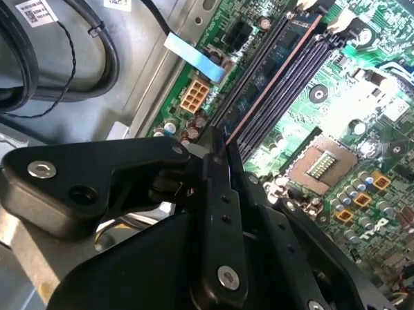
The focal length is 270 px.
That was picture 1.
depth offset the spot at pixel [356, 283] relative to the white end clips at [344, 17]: -5 centimeters
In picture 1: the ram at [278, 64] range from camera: 16 centimeters
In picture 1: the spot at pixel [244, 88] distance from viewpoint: 16 centimeters
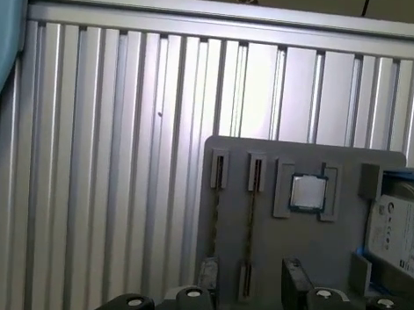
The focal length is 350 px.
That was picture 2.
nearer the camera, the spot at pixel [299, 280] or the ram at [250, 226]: the spot at pixel [299, 280]
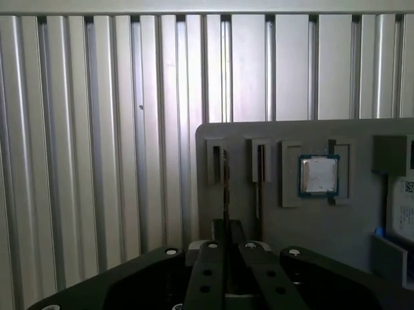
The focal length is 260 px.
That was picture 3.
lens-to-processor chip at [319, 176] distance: 22 centimeters
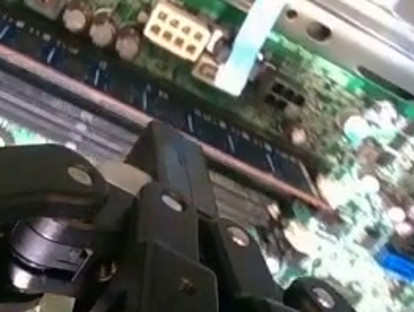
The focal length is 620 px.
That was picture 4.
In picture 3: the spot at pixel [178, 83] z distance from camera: 23 centimeters
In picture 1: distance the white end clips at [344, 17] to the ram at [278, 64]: 4 centimeters
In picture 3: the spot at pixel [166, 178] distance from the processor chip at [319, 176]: 13 centimeters
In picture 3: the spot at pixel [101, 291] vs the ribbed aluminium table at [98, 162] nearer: the spot at pixel [101, 291]
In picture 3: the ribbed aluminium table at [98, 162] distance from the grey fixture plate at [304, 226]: 20 centimeters
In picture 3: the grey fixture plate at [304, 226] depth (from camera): 23 centimeters
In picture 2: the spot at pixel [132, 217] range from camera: 36 centimeters
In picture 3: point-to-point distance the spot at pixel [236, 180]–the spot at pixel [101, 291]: 16 centimeters
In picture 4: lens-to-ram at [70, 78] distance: 18 centimeters
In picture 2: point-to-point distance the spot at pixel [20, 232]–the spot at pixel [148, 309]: 31 centimeters
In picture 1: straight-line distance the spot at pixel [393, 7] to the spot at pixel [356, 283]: 15 centimeters
